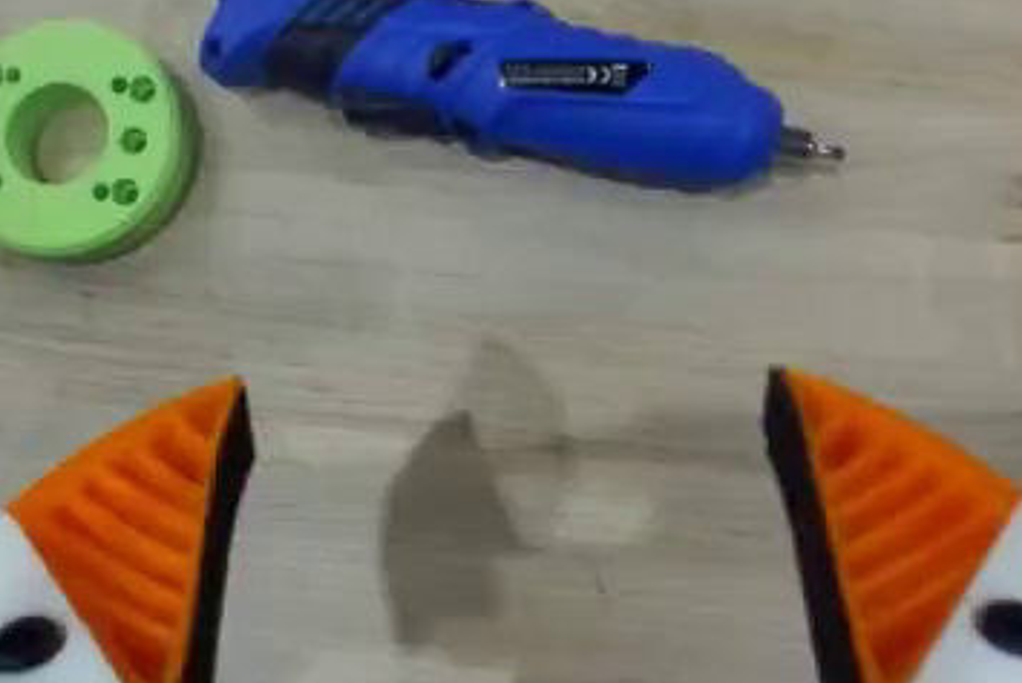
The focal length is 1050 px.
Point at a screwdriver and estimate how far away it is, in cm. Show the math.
Location: (439, 64)
Opposite edges: (211, 23), (817, 136)
Span in pixels = sqrt((817 - 211)^2 + (136 - 23)^2) = 616 px
Physical span ≈ 21.8 cm
Depth = focal length * physical span / span in pixels = 1050 * 21.8 / 616 = 37.2 cm
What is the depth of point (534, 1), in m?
0.397
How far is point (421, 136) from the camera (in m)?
0.386
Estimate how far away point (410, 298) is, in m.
0.385
